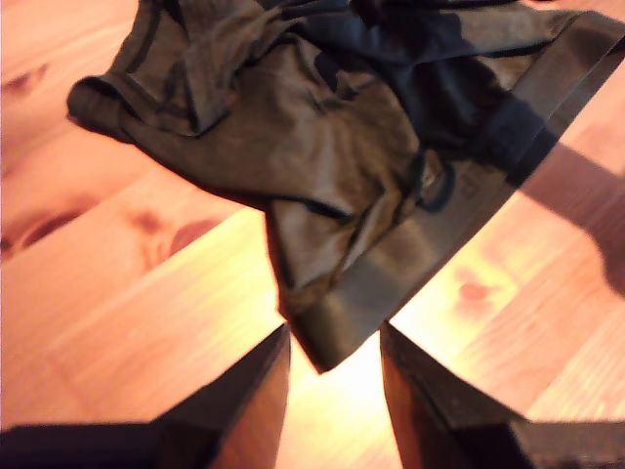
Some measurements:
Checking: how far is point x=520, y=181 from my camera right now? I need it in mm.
290 millimetres

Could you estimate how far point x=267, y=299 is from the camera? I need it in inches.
9.5 inches

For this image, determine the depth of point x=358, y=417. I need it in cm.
22.9 centimetres

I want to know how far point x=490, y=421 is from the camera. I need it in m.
0.078 metres

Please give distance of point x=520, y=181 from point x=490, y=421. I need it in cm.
24.5 centimetres

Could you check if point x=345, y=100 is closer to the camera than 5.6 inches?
No

